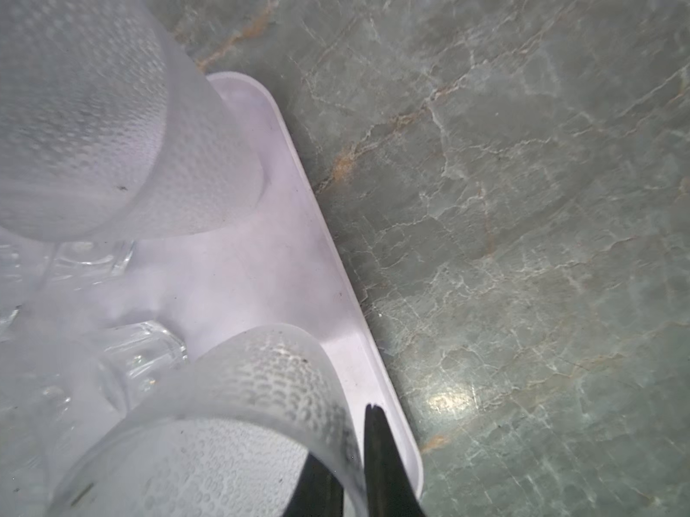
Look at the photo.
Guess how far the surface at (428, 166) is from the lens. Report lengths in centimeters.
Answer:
Roughly 17.3 cm from the viewpoint.
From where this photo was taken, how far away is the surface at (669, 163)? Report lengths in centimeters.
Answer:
Depth: 15.9 cm.
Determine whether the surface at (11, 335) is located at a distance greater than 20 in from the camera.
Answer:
No
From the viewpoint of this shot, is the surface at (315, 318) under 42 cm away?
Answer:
Yes
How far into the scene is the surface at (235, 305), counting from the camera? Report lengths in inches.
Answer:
Around 7.3 in.
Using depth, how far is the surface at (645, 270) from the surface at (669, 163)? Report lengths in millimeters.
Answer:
Around 58 mm.
